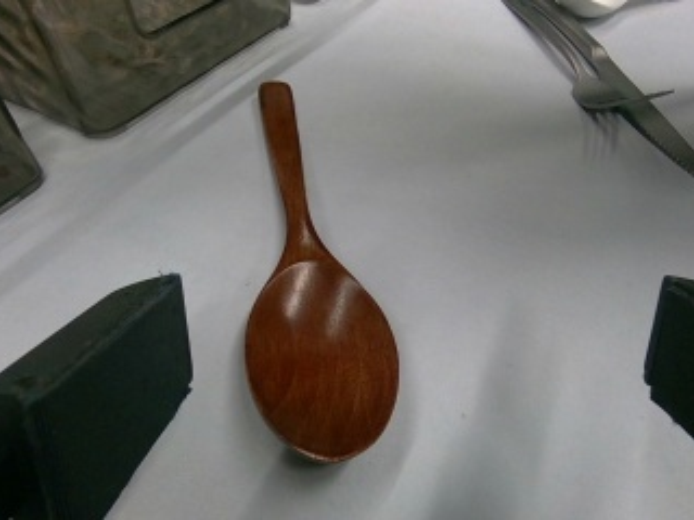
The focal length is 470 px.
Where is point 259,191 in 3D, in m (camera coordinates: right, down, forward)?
(-0.035, -0.027, 0.191)

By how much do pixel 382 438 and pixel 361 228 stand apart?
8.0 centimetres

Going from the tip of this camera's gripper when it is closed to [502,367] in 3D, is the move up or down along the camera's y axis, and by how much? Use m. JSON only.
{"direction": "down", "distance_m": 0.026}

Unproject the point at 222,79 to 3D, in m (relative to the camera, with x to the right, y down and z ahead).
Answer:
(-0.063, -0.092, 0.243)

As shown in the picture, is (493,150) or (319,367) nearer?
(319,367)

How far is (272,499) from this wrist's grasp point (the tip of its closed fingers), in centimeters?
6.3

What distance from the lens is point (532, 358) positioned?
0.146m

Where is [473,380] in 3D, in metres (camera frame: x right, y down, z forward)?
(0.039, 0.036, 0.141)

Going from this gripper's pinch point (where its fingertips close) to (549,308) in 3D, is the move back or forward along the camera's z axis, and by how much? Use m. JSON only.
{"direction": "forward", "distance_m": 0.045}

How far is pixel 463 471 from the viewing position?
0.405 feet

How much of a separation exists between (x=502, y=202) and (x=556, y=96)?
0.098 metres

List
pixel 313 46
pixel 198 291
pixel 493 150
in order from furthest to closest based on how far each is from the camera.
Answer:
pixel 313 46 > pixel 493 150 > pixel 198 291

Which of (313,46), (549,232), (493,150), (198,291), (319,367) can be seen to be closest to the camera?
(319,367)

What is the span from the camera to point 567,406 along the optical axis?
13.6 cm

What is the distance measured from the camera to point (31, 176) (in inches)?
7.25

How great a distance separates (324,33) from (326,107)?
0.080 meters

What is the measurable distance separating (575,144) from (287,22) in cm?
18.1

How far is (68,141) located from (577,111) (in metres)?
0.243

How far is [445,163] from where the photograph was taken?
20.7cm

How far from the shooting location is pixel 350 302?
0.464 feet

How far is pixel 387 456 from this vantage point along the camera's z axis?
12.6 cm

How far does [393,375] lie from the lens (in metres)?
0.126

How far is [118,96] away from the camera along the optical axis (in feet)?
0.665

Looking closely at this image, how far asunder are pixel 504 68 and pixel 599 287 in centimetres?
15.6

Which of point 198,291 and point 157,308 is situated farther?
point 198,291

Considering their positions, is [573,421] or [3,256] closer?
[573,421]

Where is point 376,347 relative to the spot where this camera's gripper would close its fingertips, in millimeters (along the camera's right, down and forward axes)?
(-8, 17, 19)
